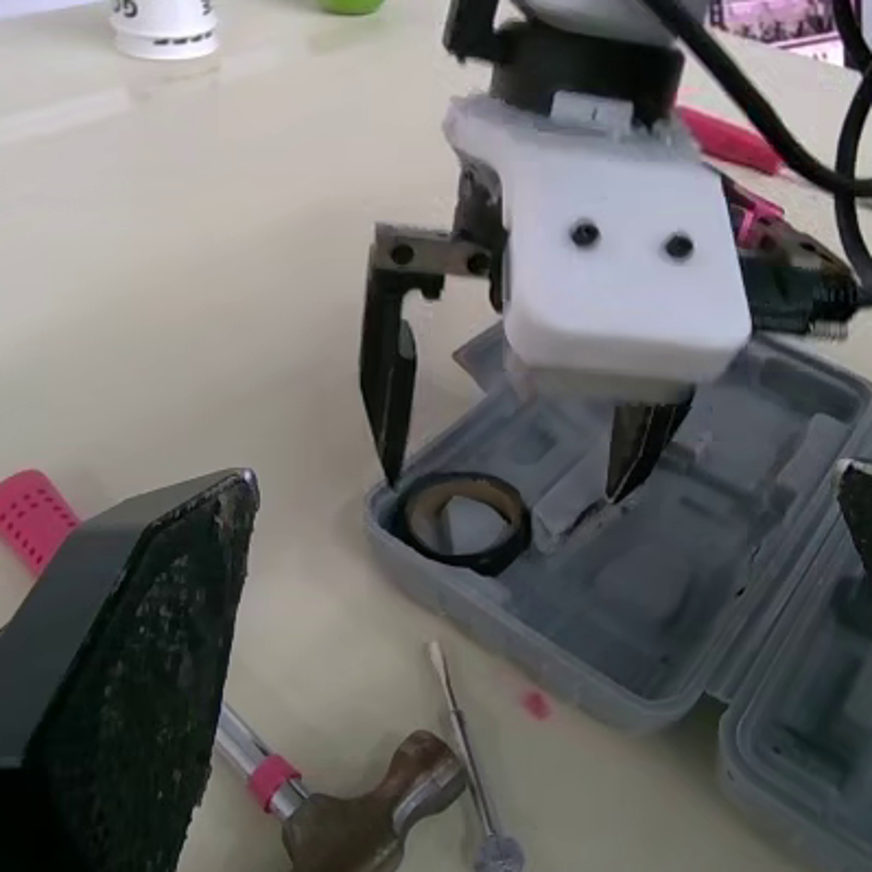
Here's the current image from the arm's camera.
Would you mind estimating how wide the dark tape roll @ x=427, y=495 is? A rough figure will do. Don't use digits.
=> five centimetres
In this picture, how far from the camera is the dark tape roll @ x=427, y=495? A rough figure will do. Don't use digits.
=> twenty-nine centimetres
